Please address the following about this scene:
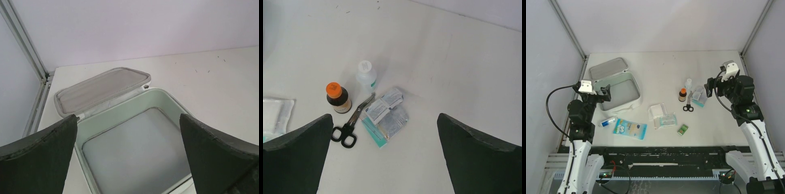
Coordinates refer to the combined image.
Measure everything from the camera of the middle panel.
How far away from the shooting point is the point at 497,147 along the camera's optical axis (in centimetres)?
7.9

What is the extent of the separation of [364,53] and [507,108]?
406 mm

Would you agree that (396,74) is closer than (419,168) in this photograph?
No

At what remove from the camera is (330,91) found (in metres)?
0.328

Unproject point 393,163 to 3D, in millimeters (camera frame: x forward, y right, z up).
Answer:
(380, 2, -147)

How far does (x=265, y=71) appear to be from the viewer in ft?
1.435

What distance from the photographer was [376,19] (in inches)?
20.97

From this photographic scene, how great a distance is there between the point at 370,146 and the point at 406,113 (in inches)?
4.52

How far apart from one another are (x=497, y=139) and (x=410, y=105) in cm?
34.1

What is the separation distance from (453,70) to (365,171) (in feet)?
1.124

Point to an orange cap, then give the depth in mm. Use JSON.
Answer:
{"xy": [333, 89], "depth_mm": 330}

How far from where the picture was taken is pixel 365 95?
437 millimetres

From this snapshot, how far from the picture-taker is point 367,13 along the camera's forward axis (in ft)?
1.767

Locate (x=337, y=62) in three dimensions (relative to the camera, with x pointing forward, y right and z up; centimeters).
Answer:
(46.6, -15.0, 9.5)

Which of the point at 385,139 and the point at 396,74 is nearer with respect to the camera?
the point at 385,139

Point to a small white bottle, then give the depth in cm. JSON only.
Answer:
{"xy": [366, 76], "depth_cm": 36.2}

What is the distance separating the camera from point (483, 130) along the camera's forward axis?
1.399 ft

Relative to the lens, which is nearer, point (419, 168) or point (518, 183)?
point (518, 183)

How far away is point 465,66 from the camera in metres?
0.491
